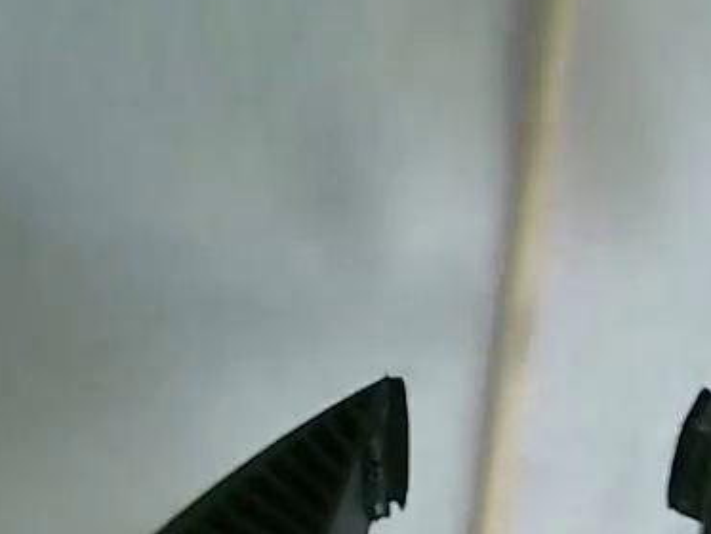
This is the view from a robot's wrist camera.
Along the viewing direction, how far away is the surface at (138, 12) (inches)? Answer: 6.1 in.
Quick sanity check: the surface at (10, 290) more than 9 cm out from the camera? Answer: Yes.
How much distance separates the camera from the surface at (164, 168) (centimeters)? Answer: 16.2 cm.
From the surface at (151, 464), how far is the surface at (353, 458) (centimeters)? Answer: 7.9 cm.
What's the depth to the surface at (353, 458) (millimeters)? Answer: 115 mm.
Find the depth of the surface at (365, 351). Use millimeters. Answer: 172 mm.
